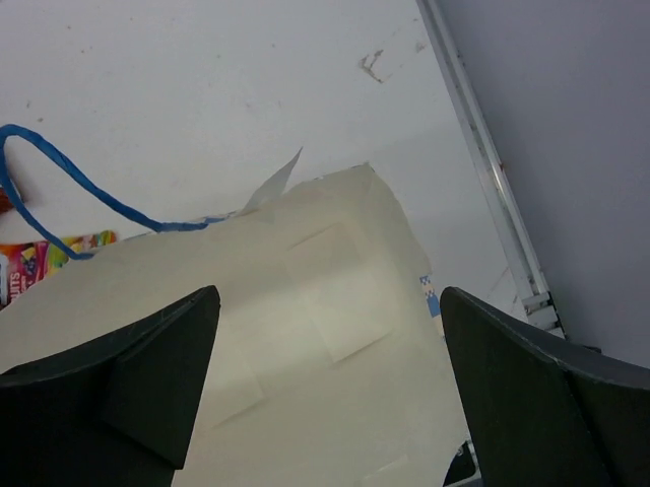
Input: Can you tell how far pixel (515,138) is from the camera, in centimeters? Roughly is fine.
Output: 52 cm
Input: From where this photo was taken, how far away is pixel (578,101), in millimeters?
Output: 417 mm
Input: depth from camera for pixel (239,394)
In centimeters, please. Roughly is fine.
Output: 48 cm
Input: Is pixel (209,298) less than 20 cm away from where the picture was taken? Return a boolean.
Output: True
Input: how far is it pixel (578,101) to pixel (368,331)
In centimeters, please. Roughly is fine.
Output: 34 cm
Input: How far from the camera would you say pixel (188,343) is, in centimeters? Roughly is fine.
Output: 12 cm
